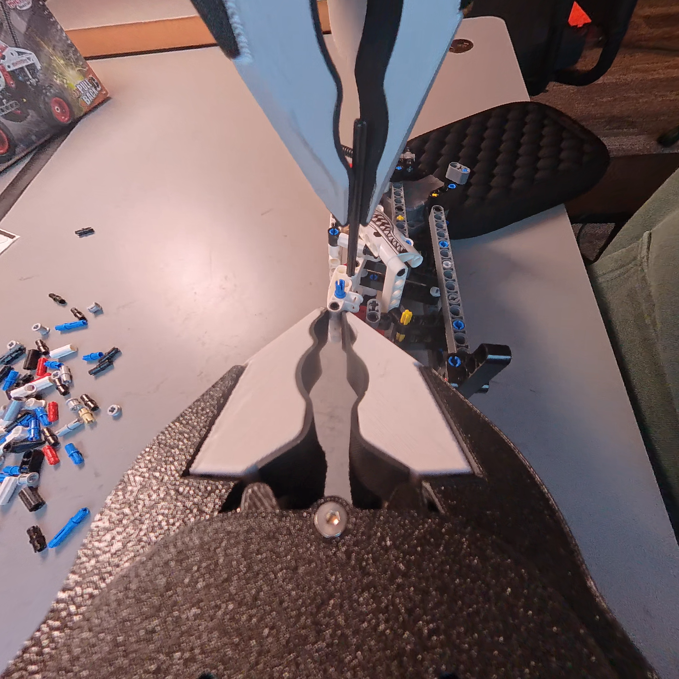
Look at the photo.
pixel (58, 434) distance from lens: 20.0 cm
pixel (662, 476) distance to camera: 15.9 cm
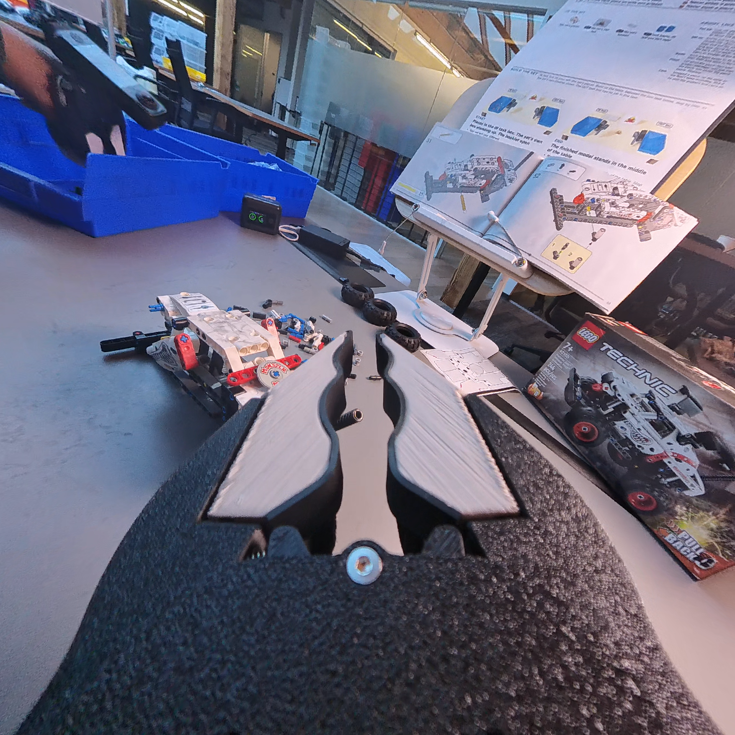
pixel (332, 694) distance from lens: 3.9 cm
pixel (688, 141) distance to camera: 34.2 cm
